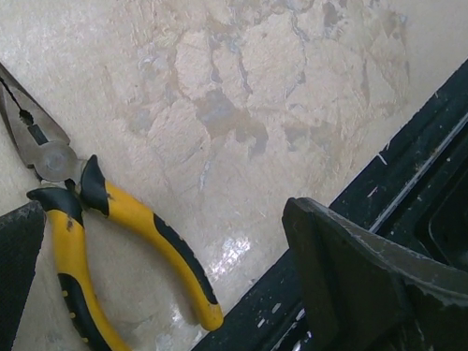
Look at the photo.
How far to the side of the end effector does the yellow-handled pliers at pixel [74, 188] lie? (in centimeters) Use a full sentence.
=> Lining my fingers up with the yellow-handled pliers at pixel [74, 188] takes a sideways move of 4.5 centimeters left.
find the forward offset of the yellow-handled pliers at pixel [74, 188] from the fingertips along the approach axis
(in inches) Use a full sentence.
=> Along the tool axis, the yellow-handled pliers at pixel [74, 188] sits beyond the tool tip by 0.9 inches.
